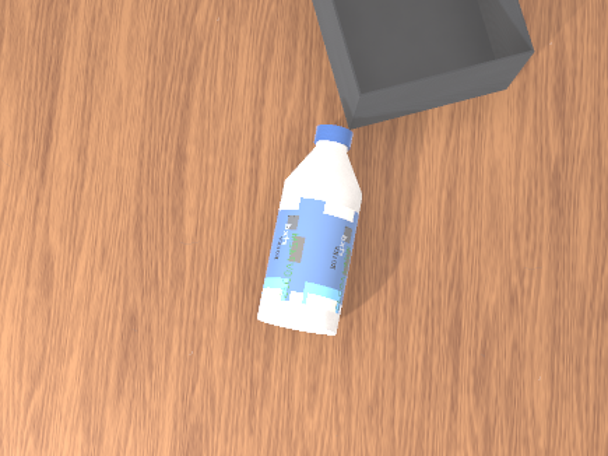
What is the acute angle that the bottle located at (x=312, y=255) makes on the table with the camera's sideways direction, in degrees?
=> Approx. 79°
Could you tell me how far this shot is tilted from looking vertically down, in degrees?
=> Approx. 10°
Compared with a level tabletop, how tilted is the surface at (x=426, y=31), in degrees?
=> Approx. 0°
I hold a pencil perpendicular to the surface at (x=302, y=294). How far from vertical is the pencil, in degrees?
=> Approx. 1°
